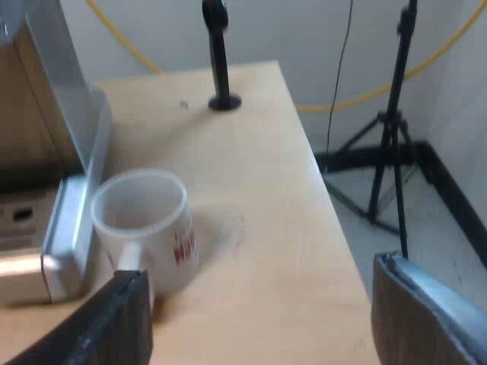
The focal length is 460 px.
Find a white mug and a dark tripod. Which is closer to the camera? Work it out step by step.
White mug: pixel (142, 220), depth ≈ 45.8 cm
Dark tripod: pixel (393, 121), depth ≈ 127.8 cm
Comparison: 45.8 < 127.8
Closer to the camera: white mug
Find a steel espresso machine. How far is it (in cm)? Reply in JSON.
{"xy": [55, 118], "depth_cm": 45.1}
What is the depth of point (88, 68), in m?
1.331
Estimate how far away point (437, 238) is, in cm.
151.9
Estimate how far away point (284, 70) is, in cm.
142.5
